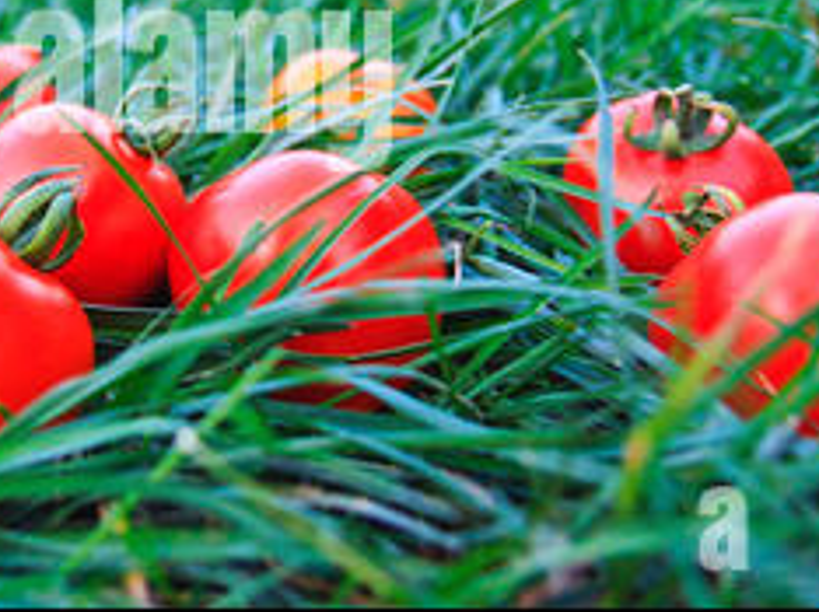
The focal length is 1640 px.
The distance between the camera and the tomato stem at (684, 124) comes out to 40cm.
